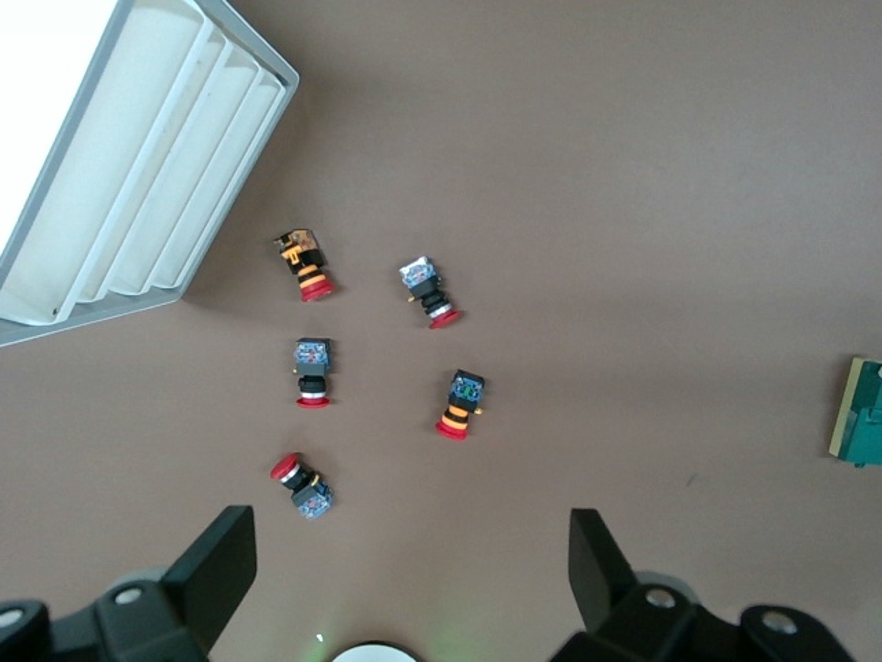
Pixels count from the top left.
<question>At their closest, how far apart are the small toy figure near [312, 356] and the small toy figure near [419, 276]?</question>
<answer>Roughly 10.3 cm</answer>
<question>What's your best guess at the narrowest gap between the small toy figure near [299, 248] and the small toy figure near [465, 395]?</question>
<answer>Roughly 16.7 cm</answer>
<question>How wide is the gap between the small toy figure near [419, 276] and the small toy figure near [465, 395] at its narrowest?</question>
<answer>Roughly 5.6 cm</answer>
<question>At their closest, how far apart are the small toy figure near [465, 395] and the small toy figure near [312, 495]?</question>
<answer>Roughly 15.8 cm</answer>
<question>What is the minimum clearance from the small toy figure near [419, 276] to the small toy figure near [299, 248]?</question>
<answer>Roughly 7.9 cm</answer>
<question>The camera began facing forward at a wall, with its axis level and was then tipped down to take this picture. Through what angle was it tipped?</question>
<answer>Roughly 79°</answer>
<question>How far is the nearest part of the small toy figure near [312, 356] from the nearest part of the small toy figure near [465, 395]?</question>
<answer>Roughly 12.8 cm</answer>
